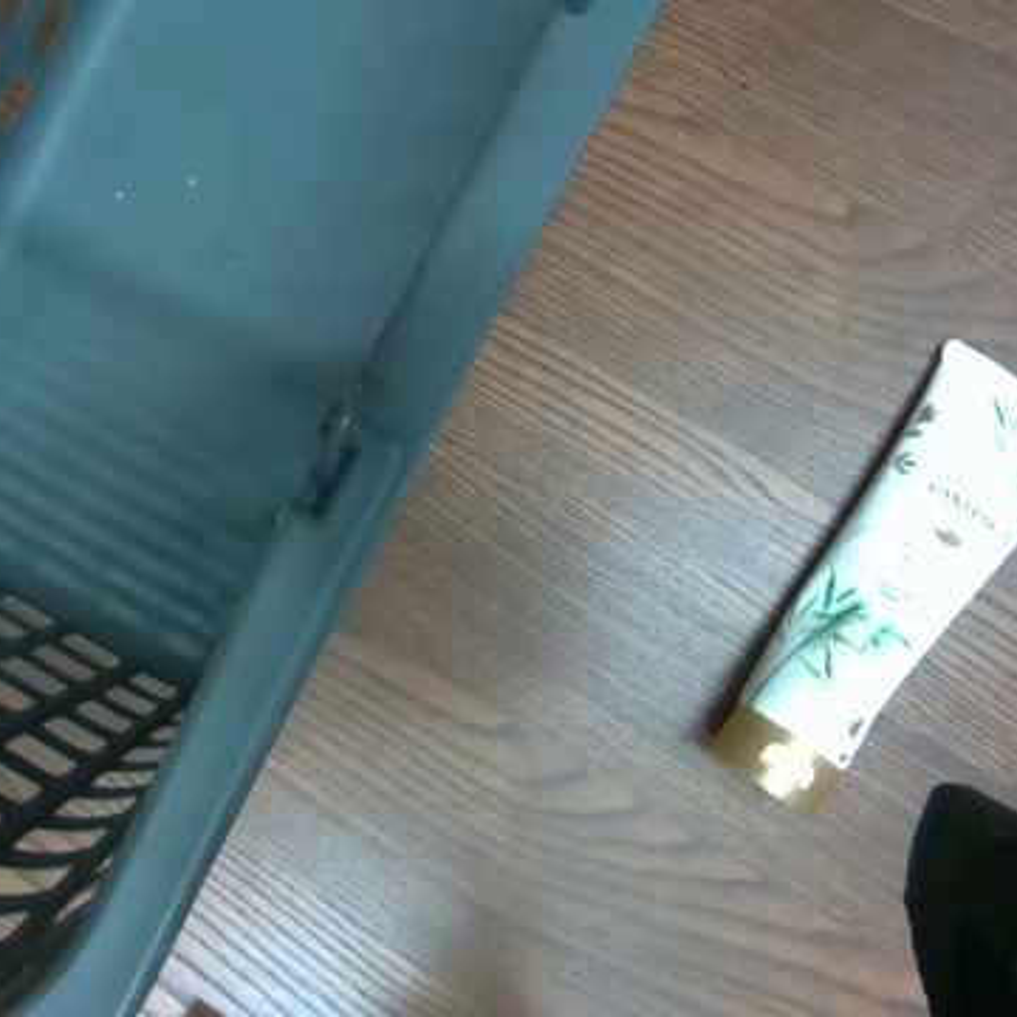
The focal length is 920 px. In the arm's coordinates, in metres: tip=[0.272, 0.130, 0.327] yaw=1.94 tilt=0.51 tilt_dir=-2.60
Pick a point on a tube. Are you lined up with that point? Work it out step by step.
Tube: pixel (992, 450)
Going straight down, the gripper lands at: (477, 618)
Gap right in the image ≈ 0.220 m
Gap up in the image ≈ 0.077 m
Image right, in the arm's axes = (cos(yaw), sin(yaw)) = (cos(1.94), sin(1.94)) = (-0.361, 0.933)
Image up, in the arm's axes = (-sin(yaw), cos(yaw)) = (-0.933, -0.361)
Move = gap right × image right + gap up × image up = 0.220 × (-0.361, 0.933) + 0.077 × (-0.933, -0.361) = (-0.151, 0.177) m
New position = tip + move = (0.272, 0.130) + (-0.151, 0.177) = (0.121, 0.307) m
Length of the move = √((-0.151)² + 0.177²) = 0.233 m
Lined up (within 0.02 m)? 0.233 ≥ 0.02, so no
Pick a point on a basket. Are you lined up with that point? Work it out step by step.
Basket: pixel (7, 281)
Going straight down, the gripper lands at: (477, 618)
Gap right in the image ≈ -0.238 m
Gap up in the image ≈ 0.165 m
Image right, in the arm's axes = (cos(yaw), sin(yaw)) = (cos(1.94), sin(1.94)) = (-0.361, 0.933)
Image up, in the arm's axes = (-sin(yaw), cos(yaw)) = (-0.933, -0.361)
Move = gap right × image right + gap up × image up = -0.238 × (-0.361, 0.933) + 0.165 × (-0.933, -0.361) = (-0.068, -0.282) m
New position = tip + move = (0.272, 0.130) + (-0.068, -0.282) = (0.204, -0.152) m
Length of the move = √((-0.068)² + (-0.282)²) = 0.290 m
Lined up (within 0.02 m)? 0.290 ≥ 0.02, so no
